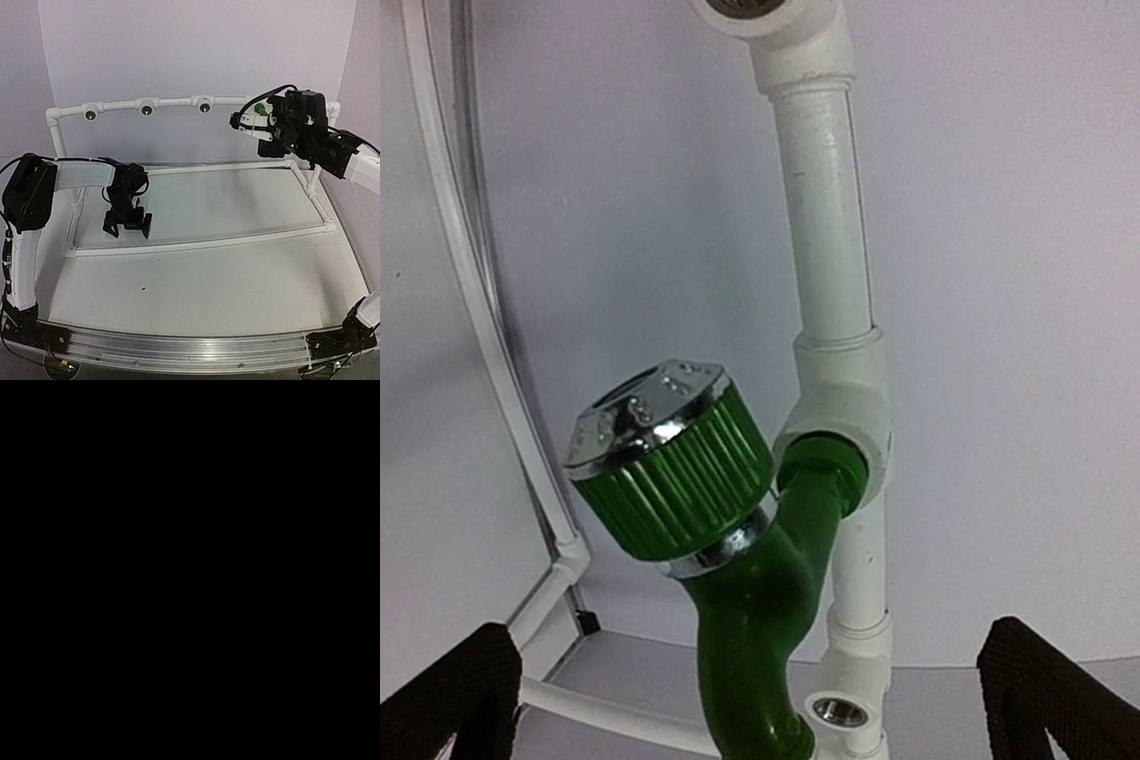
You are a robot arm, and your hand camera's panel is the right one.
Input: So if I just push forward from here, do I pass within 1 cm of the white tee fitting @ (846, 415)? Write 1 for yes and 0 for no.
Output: 0
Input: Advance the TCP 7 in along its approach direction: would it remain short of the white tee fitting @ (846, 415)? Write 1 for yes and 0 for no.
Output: 0
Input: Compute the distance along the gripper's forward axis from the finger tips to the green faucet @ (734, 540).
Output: Around 0.7 in to go.
